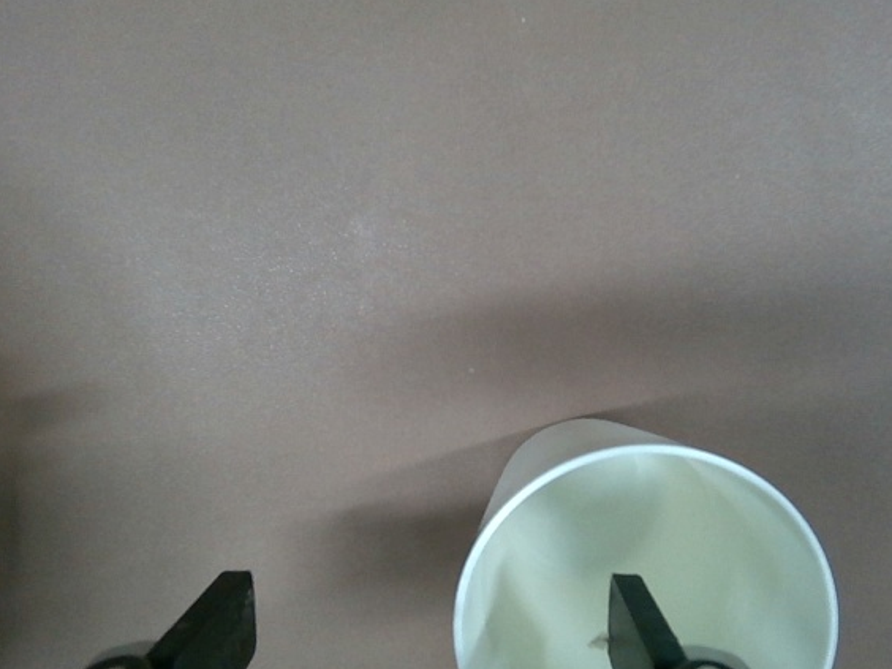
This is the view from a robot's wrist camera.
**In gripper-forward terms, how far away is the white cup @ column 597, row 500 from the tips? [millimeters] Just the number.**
40

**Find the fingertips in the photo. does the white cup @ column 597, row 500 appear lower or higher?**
Higher.

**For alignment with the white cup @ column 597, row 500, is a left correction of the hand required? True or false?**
False.

